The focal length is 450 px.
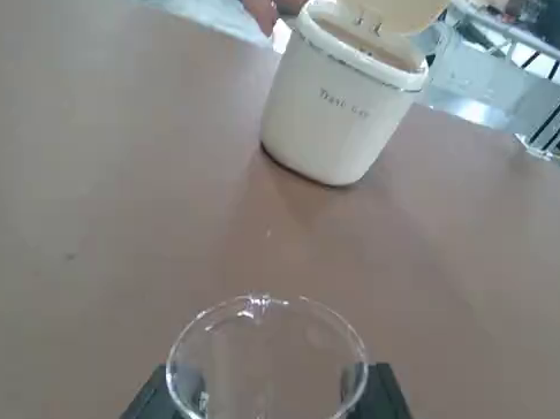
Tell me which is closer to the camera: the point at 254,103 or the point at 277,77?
the point at 277,77

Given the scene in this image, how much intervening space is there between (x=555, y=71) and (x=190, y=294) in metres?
3.244

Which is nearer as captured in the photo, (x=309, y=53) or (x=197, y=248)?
(x=197, y=248)

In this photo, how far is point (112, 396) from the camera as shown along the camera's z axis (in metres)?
0.230

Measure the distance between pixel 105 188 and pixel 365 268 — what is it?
0.723 feet

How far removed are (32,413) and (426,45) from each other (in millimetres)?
2567

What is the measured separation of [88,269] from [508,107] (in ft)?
9.078

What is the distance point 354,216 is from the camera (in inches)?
17.17

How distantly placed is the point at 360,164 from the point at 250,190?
114 mm

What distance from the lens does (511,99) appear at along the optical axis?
252.5 centimetres

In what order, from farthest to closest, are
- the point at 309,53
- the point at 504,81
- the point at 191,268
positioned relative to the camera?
the point at 504,81, the point at 309,53, the point at 191,268

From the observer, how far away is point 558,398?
1.128ft

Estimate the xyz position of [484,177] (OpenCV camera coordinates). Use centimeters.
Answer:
(29.6, -4.6, 63.3)

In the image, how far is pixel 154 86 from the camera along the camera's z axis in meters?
0.484

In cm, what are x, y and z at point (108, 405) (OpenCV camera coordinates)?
(-8.8, 10.1, 22.6)

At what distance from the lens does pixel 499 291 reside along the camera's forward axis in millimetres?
429

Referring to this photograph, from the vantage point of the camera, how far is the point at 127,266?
297 mm

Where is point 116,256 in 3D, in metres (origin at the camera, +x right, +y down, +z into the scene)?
(-0.108, 0.032, 0.300)

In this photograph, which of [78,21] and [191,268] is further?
[78,21]

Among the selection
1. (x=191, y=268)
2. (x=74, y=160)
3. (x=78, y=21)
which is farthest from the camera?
(x=78, y=21)

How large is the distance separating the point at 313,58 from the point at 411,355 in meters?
0.254

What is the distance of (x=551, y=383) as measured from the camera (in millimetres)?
355

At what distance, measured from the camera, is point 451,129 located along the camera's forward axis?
2.407 feet
